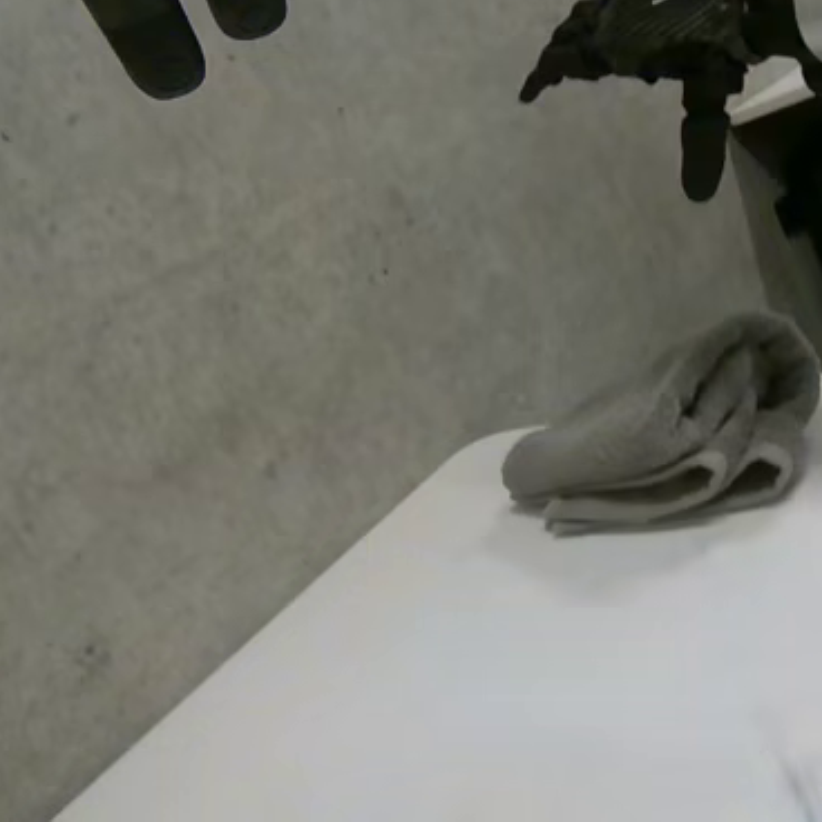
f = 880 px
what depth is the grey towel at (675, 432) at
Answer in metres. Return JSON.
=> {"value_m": 0.568}
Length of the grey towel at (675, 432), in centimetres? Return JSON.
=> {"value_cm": 23.0}
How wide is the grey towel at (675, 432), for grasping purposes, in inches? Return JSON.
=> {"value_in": 3.8}
